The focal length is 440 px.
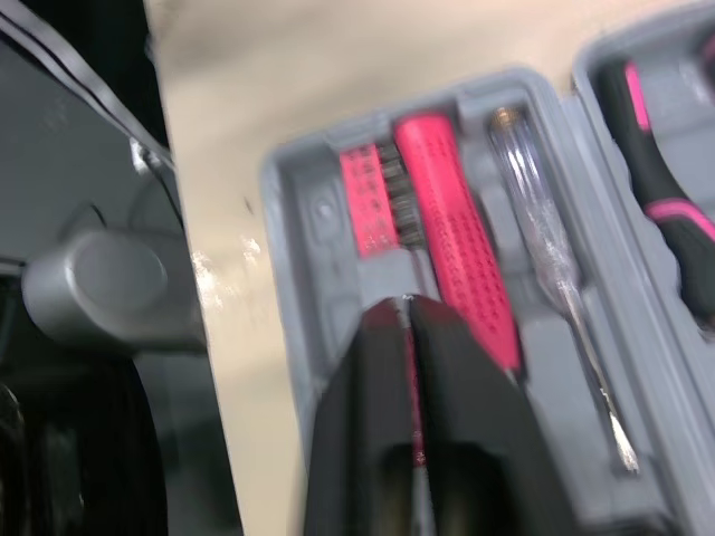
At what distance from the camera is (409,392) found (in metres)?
0.064

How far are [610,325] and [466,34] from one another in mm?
144

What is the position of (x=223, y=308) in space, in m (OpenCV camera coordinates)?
(-0.063, 0.016, 0.201)

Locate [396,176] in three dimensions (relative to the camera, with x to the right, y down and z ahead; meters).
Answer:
(0.014, -0.039, 0.178)

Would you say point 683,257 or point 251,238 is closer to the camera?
point 683,257

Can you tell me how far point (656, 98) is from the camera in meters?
0.162

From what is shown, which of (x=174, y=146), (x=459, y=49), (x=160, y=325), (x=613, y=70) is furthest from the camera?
(x=160, y=325)

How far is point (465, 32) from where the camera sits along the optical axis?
0.201 m

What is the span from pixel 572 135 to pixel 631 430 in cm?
10.3

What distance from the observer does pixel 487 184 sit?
0.172 meters

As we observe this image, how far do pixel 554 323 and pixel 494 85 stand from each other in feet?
0.306

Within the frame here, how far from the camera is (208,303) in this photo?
8.01 inches

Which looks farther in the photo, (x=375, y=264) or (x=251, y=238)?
(x=251, y=238)

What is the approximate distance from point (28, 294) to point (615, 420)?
1.086 ft

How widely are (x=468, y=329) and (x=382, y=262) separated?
0.295 feet

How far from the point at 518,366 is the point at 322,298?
79 mm

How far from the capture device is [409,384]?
0.066 metres

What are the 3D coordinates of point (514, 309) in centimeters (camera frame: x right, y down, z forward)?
(5.4, 1.3, 15.6)

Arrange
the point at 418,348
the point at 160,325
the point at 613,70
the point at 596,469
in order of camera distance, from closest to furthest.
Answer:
the point at 418,348
the point at 596,469
the point at 613,70
the point at 160,325

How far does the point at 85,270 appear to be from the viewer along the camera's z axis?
282mm

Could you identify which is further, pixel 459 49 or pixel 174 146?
pixel 174 146

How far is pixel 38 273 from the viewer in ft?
0.921

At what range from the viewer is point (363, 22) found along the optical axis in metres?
0.217
